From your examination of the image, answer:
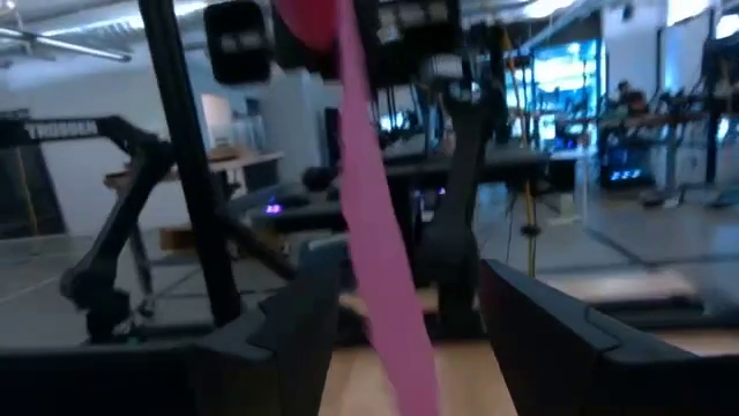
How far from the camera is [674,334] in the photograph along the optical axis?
0.502 metres

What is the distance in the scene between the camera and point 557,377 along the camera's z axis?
0.069 metres

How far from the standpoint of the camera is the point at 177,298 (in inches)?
113.49

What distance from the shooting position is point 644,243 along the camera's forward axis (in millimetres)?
2872

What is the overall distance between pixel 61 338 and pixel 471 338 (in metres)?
2.991

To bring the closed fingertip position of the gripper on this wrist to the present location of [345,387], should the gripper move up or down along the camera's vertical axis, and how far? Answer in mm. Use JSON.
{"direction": "down", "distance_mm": 216}

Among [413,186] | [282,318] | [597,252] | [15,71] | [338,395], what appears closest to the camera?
[282,318]

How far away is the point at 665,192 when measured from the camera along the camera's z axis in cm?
398.1

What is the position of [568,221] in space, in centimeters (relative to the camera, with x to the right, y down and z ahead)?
(194.2, 11.5, 369.0)

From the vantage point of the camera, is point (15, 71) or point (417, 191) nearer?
point (417, 191)

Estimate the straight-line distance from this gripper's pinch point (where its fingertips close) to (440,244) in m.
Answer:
0.430

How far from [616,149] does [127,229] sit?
504.8 centimetres

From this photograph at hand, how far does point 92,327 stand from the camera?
635 millimetres

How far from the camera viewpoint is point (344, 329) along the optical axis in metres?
0.601

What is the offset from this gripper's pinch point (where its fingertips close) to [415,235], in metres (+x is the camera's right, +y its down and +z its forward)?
(0.098, 0.046, 0.839)

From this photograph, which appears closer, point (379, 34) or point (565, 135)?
point (379, 34)

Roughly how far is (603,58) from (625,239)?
2.722m

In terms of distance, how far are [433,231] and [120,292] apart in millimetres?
554

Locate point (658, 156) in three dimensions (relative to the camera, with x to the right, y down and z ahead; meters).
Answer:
(3.237, -0.599, 4.190)

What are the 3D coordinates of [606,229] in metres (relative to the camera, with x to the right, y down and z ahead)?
(2.082, 0.175, 3.304)

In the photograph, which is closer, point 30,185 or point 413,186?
point 413,186

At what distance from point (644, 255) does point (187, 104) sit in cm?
309.4

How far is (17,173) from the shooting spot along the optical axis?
4.409 metres

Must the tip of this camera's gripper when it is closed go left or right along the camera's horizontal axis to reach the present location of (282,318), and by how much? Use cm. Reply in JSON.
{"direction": "left", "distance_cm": 2.7}

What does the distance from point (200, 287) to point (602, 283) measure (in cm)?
307.1

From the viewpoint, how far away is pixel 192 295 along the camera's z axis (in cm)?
292.5

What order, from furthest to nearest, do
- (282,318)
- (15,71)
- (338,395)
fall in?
(15,71)
(338,395)
(282,318)
